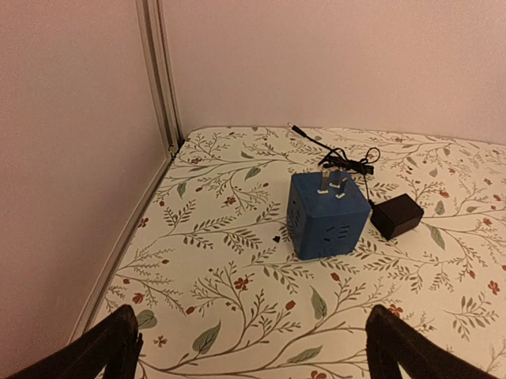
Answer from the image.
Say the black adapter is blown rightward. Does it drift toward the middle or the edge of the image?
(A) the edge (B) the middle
A
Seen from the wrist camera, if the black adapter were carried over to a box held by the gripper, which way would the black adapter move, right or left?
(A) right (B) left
B
